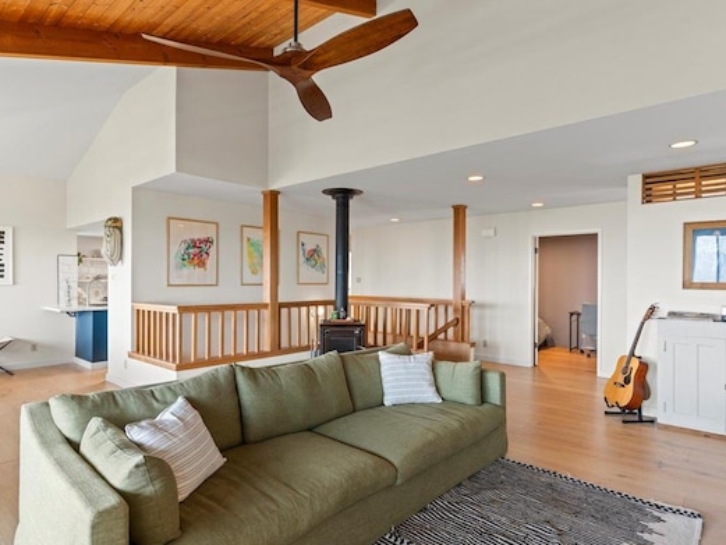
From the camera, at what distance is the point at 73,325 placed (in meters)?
6.81

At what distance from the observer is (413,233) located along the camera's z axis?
827cm

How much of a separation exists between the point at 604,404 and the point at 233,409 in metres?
4.00

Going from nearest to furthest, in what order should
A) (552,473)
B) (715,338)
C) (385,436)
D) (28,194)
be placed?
(385,436) < (552,473) < (715,338) < (28,194)

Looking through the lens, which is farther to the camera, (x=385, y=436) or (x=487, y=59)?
(x=487, y=59)

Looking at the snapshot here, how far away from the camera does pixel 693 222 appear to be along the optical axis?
4149mm

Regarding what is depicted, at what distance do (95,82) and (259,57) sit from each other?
359 centimetres

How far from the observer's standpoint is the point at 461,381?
3098 mm

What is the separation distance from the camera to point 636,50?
9.27ft

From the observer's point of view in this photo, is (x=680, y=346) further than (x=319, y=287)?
No

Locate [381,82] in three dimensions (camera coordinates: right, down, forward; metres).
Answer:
(0.17, -1.81, 4.24)

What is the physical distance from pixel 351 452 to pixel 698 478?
247 centimetres

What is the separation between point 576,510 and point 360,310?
4686mm

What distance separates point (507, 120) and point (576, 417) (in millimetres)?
2820

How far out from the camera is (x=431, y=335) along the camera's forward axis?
6.29m

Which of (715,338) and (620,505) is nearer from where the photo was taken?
(620,505)

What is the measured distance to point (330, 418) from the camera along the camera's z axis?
106 inches

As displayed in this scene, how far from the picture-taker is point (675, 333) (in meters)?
4.02

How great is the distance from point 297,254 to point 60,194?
3736 millimetres

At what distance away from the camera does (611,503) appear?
8.49ft

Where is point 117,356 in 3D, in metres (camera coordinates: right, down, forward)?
(-3.12, 1.06, 5.56)

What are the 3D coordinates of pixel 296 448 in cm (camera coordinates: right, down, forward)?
(-34, 89, 224)

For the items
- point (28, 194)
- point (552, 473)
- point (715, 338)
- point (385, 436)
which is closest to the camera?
point (385, 436)
